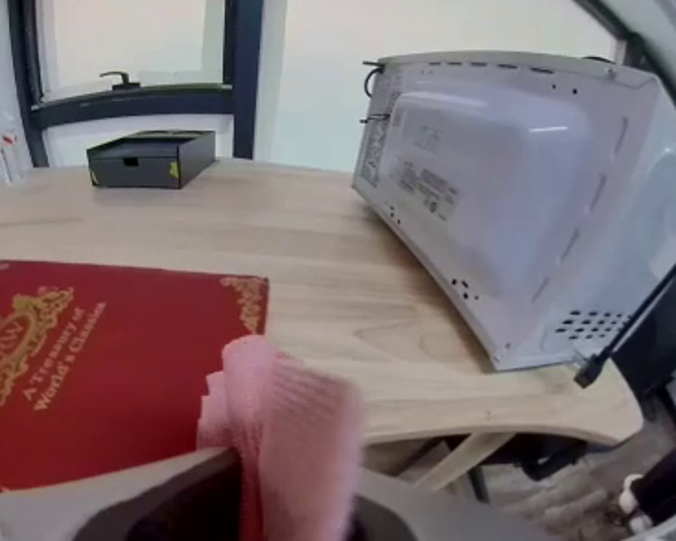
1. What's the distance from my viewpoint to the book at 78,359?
About 10.4 centimeters
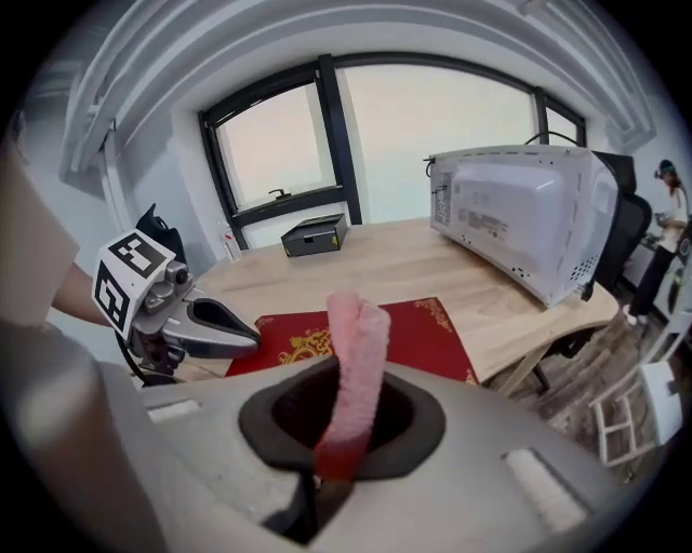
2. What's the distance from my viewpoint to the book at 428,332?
About 16.5 centimeters
